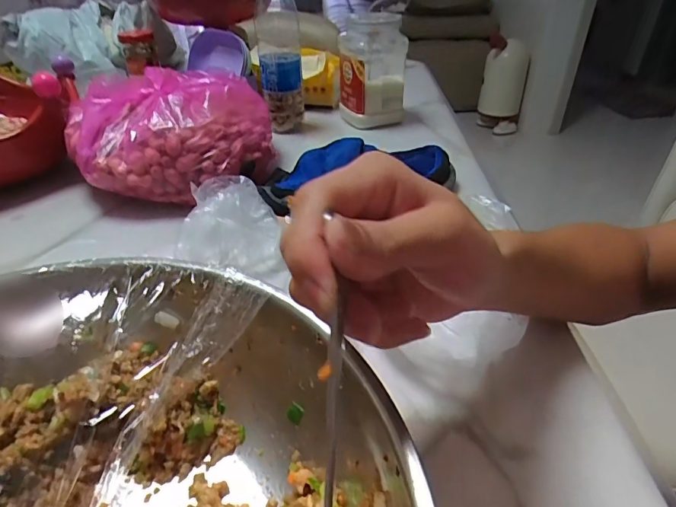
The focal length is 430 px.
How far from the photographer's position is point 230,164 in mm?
474

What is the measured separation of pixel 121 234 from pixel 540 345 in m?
0.410

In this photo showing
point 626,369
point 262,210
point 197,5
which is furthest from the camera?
point 626,369

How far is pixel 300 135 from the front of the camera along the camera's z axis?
2.158ft

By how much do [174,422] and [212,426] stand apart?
0.022m

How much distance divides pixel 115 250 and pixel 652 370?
0.851 metres

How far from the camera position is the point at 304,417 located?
0.242 metres

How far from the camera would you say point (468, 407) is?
0.943 feet

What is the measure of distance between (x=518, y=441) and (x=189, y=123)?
16.51 inches

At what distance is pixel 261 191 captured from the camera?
0.467 m

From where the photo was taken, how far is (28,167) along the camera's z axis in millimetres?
513

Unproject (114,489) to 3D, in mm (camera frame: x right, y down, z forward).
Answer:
(-126, 133, 244)

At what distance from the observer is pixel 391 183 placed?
0.604ft

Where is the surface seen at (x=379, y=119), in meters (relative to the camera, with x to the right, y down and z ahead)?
(0.065, -0.212, 0.681)

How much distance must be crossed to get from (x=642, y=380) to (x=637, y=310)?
1.620 feet

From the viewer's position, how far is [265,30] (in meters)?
0.674

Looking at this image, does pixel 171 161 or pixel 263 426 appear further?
pixel 171 161

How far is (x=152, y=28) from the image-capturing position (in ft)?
2.607

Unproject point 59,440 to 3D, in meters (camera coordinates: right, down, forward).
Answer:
(-0.154, 0.103, 0.239)

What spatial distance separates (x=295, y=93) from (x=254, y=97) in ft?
0.361

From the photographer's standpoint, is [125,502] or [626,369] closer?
[125,502]

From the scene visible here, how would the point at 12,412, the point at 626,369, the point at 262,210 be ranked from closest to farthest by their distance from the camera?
the point at 12,412, the point at 262,210, the point at 626,369

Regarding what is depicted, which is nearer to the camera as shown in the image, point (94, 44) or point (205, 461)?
point (205, 461)
